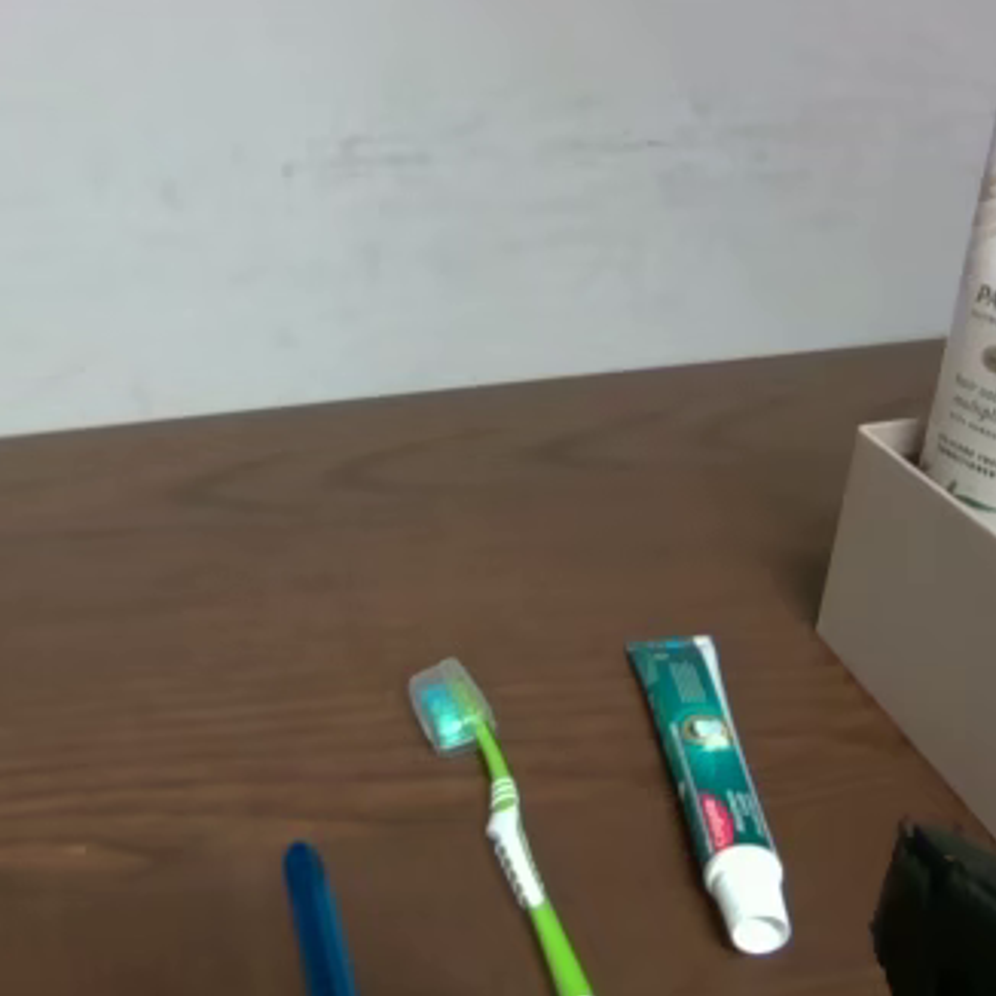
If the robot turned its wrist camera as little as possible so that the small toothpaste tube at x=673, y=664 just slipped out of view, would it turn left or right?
left
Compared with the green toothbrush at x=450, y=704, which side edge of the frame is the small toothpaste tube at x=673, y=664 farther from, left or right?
left
